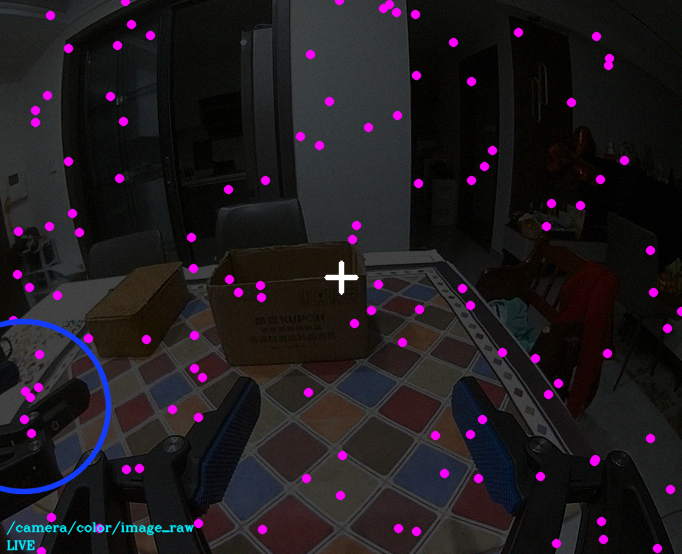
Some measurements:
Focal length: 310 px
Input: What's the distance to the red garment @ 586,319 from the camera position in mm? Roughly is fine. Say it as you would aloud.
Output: Five hundred seventy-one millimetres.
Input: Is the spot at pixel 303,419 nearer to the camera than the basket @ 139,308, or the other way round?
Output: The spot at pixel 303,419.
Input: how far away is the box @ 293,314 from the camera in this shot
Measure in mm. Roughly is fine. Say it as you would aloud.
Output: Four hundred forty-six millimetres.
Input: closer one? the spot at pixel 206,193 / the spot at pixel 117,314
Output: The spot at pixel 117,314.
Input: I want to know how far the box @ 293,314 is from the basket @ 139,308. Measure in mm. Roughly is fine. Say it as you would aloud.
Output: Three hundred seven millimetres.
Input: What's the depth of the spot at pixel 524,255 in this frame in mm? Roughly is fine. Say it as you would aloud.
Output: Two thousand one hundred fifty-six millimetres.
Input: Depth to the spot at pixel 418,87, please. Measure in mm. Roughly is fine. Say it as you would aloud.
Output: Three thousand seven hundred fifty-six millimetres.
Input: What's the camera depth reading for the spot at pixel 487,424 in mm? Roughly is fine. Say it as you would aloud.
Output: Eighty-four millimetres.
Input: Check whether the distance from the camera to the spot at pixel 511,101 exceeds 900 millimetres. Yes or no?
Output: Yes.
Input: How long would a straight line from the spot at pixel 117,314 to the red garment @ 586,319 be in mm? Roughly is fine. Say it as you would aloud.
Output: One thousand three millimetres.
